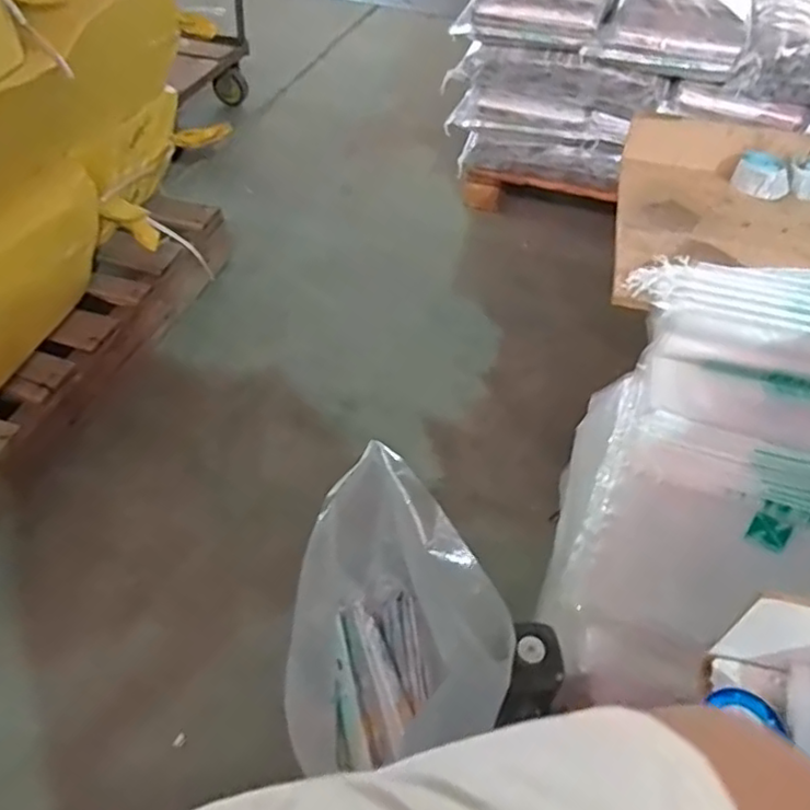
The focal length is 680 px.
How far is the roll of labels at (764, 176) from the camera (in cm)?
113.6
